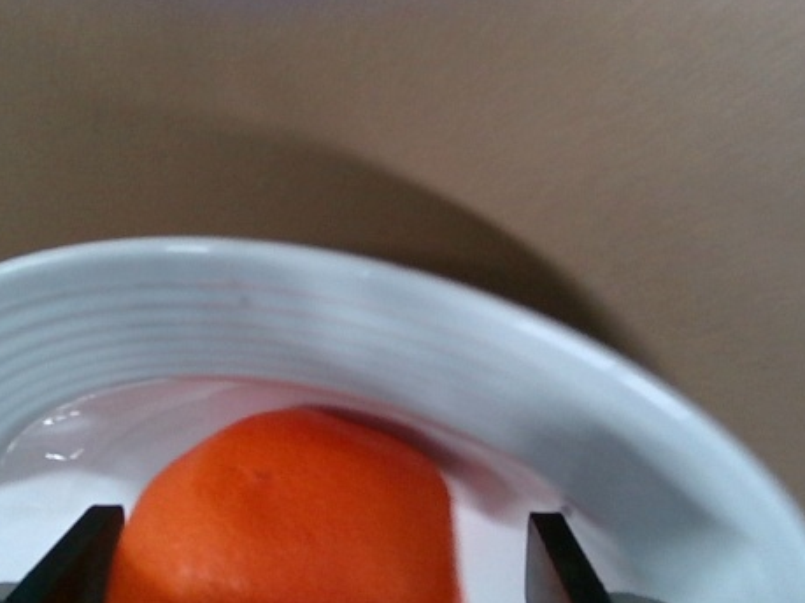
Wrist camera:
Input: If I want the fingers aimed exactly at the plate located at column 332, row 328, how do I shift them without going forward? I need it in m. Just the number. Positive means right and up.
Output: [0.004, 0.059]
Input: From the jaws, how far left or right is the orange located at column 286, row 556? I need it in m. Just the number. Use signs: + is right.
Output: -0.004
